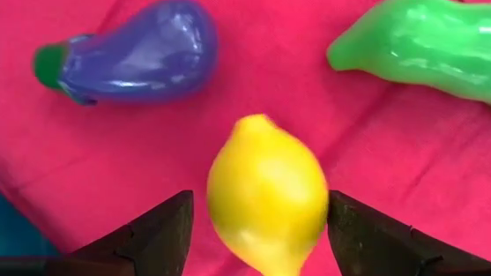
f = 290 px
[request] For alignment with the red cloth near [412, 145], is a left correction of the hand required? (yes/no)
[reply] No
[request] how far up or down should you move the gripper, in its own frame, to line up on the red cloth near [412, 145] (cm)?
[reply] Up by 2.1 cm
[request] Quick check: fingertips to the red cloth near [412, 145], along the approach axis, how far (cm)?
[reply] 0.8 cm
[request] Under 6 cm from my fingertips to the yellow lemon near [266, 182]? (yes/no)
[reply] Yes
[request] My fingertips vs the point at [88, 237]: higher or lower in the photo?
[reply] Higher
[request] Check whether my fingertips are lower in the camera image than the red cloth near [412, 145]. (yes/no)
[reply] Yes
